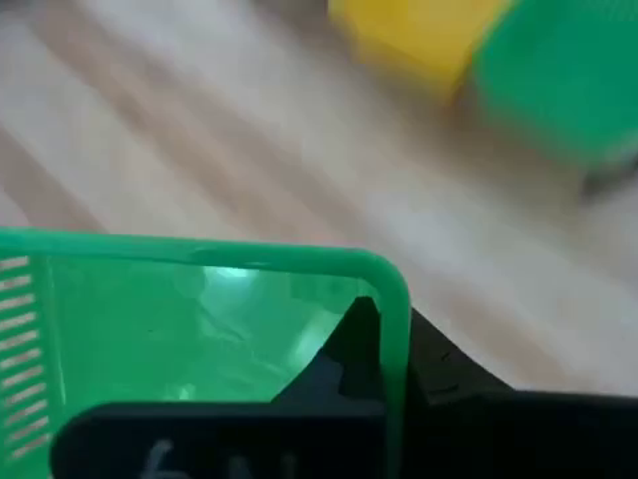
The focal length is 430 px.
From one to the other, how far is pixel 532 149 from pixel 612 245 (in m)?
0.10

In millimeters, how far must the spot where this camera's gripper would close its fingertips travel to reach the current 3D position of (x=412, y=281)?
240

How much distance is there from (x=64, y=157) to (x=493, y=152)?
40.3cm

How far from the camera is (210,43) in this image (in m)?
0.44

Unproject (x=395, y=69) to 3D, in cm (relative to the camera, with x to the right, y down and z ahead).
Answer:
(7.2, -15.8, 40.0)

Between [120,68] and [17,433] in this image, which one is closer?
[17,433]

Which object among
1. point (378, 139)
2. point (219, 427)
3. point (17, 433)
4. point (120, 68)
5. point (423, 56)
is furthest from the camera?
point (120, 68)

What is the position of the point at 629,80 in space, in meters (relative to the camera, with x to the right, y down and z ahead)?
(0.208, -0.106, 0.282)

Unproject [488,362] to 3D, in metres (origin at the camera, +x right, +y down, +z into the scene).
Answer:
(0.126, 0.091, 0.315)

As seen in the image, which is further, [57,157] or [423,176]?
[57,157]

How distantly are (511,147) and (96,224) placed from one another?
0.38 meters

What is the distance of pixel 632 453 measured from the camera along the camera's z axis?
0.03 m

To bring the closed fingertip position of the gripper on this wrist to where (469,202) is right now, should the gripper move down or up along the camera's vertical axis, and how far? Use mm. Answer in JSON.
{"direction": "up", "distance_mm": 49}

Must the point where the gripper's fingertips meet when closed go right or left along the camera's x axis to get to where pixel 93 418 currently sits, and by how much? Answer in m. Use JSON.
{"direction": "left", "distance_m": 0.031}

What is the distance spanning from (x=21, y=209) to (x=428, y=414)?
466 mm

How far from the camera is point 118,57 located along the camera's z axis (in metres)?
0.45

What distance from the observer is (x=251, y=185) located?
0.39 m

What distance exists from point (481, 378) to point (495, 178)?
1.063 feet

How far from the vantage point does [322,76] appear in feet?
1.34

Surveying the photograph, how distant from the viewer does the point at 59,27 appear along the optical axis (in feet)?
1.57

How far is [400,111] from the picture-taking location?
0.39 meters

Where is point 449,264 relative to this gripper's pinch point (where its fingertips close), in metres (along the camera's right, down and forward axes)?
(0.091, 0.000, 0.232)

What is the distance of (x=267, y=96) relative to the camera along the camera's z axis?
1.352ft

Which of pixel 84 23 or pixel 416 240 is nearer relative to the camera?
pixel 416 240

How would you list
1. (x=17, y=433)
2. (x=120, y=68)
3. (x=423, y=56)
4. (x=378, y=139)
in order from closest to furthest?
(x=17, y=433) < (x=423, y=56) < (x=378, y=139) < (x=120, y=68)

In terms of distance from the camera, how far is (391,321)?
0.07m

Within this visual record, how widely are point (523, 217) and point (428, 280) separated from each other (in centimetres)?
9.3
